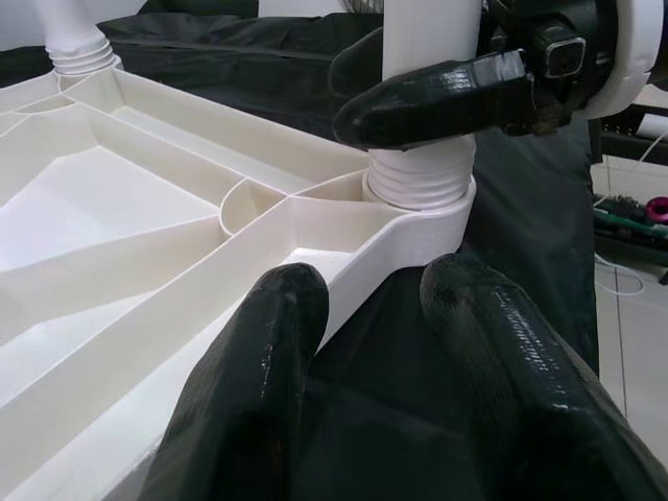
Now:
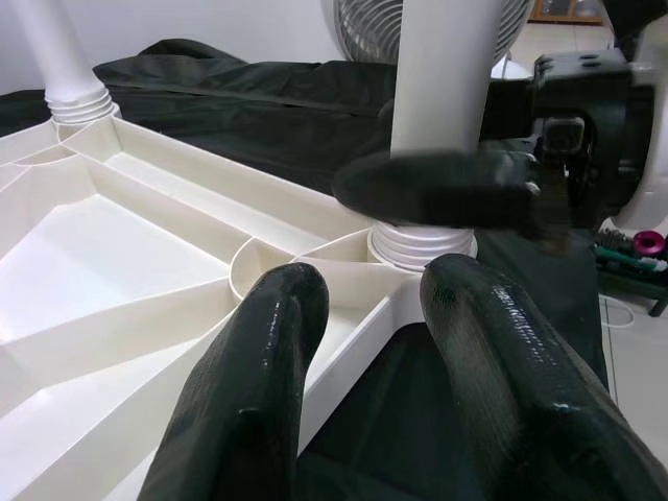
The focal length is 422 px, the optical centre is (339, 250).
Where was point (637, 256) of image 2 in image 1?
[649, 223]
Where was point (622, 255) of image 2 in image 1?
[634, 222]
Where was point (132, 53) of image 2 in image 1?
[132, 12]
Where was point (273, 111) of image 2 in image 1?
[272, 63]
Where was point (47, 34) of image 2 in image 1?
out of view
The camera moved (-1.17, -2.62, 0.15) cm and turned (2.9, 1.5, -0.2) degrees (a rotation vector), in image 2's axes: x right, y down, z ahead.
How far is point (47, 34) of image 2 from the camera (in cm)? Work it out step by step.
In image 1: out of view, so can't triangulate
Estimated depth ~ 32.2 cm
